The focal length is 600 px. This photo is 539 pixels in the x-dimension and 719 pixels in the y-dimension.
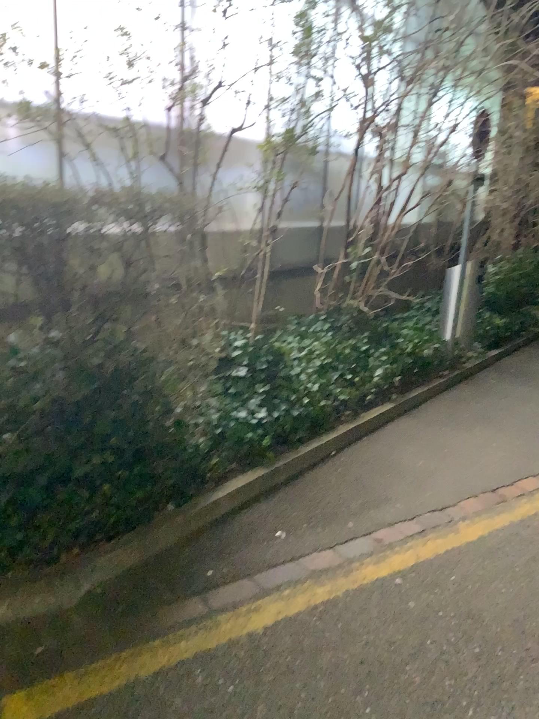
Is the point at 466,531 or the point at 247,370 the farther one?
the point at 247,370

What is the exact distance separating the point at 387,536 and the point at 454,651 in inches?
29.3

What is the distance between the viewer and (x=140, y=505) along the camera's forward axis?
103 inches

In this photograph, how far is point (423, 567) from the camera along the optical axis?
2.60 meters

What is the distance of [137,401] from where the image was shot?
2.48 meters

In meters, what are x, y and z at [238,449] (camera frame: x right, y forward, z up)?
(-0.16, 3.24, -0.53)

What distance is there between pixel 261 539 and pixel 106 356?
1107 millimetres

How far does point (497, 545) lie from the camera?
111 inches

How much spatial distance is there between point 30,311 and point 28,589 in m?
1.02

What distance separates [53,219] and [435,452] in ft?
8.96

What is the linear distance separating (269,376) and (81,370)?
5.54 feet

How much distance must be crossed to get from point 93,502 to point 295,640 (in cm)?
98

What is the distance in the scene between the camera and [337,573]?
8.26ft

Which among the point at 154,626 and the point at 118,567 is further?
the point at 118,567

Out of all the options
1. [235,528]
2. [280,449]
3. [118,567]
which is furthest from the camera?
[280,449]

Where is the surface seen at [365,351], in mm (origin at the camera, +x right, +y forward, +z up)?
(758, 4684, 4)

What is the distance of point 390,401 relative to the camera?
440cm

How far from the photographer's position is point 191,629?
83.6 inches

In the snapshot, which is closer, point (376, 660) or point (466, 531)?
point (376, 660)

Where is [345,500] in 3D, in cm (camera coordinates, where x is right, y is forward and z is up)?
(40, 311, -77)

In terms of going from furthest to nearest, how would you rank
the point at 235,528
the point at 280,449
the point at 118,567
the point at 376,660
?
the point at 280,449, the point at 235,528, the point at 118,567, the point at 376,660

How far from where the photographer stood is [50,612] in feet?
7.05

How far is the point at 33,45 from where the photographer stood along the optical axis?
2.91 metres
